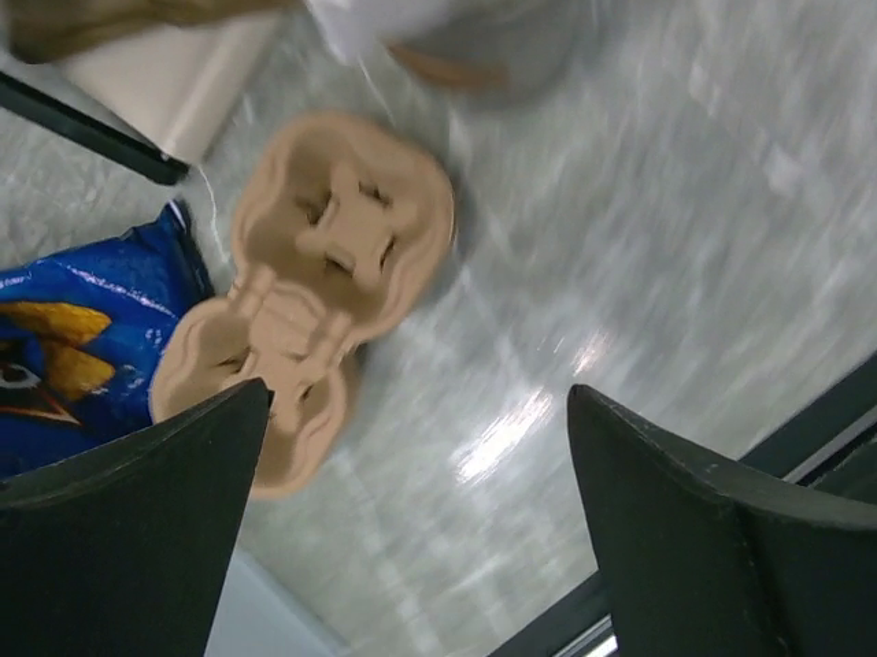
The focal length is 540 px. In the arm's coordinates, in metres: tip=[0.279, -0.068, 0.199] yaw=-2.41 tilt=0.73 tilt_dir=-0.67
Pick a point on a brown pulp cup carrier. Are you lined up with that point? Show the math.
Brown pulp cup carrier: at (343, 233)
Going straight down, the gripper lands at: (477, 309)
Error right in the picture ≈ -0.077 m
Error up in the picture ≈ 0.046 m
Picture right, in the arm's axes = (cos(yaw), sin(yaw)) = (cos(-2.41), sin(-2.41)) = (-0.744, -0.668)
Picture up, in the arm's axes = (-sin(yaw), cos(yaw)) = (0.668, -0.744)
Move = error right × picture right + error up × picture up = -0.077 × (-0.744, -0.668) + 0.046 × (0.668, -0.744) = (0.088, 0.017) m
New position = tip + move = (0.279, -0.068) + (0.088, 0.017) = (0.367, -0.051) m
Distance to move = √(0.088² + 0.017²) = 0.090 m
Lined up (within 0.02 m)? 0.090 ≥ 0.02, so no
